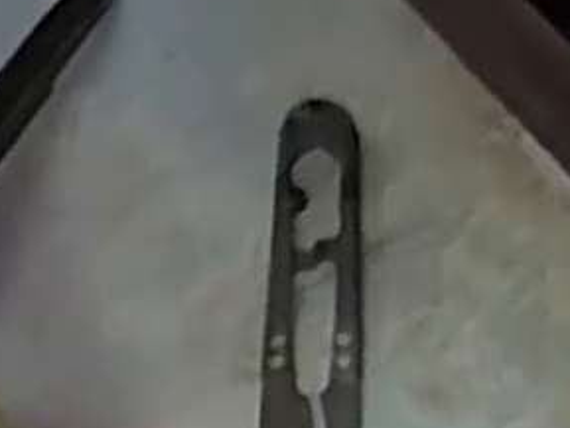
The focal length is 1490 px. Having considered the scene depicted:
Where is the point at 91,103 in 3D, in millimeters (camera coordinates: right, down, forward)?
(-47, -27, 376)

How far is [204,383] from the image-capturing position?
0.34m

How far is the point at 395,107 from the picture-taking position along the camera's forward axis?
0.36 metres

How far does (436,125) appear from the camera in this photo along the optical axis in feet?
1.18

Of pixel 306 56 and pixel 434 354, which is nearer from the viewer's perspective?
pixel 434 354

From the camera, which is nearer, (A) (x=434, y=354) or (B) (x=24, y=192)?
(A) (x=434, y=354)

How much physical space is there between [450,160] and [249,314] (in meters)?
0.06

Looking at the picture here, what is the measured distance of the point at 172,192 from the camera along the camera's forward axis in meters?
0.36

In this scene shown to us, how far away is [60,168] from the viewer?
36.7cm

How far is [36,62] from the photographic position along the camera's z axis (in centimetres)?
37.1

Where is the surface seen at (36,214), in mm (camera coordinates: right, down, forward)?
(-59, 0, 362)

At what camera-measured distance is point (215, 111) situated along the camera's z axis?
0.37 m

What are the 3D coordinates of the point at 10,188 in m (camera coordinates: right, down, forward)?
(-0.065, -0.006, 0.367)

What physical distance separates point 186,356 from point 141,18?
0.10m

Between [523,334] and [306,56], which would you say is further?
[306,56]

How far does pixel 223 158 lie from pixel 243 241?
0.02 m

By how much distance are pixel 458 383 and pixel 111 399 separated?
0.08m

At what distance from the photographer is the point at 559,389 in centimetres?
32.3

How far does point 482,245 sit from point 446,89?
44mm

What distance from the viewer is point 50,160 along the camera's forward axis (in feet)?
1.21

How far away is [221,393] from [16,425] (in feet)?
0.15
